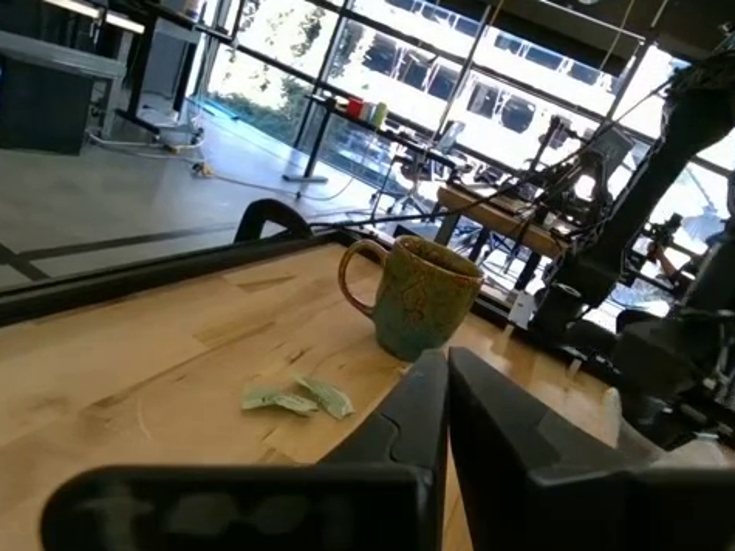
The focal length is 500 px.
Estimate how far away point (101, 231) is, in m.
2.519
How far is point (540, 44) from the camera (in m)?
4.119
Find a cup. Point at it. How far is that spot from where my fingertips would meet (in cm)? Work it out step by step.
Where the fingertips would meet: pixel (452, 371), depth ~ 11.0 cm
Cup: pixel (430, 279), depth ~ 49.8 cm
Ahead = object depth - fingertip depth = 49.8 - 11.0 = 38.8 cm
Right of the fingertips ~ 1.5 cm
Down from the fingertips ~ -2.4 cm
Straight-line distance = sqrt(ahead**2 + right**2 + down**2) = sqrt(38.8**2 + 1.5**2 + (-2.4)**2) = 38.9 cm
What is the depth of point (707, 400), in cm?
36.5
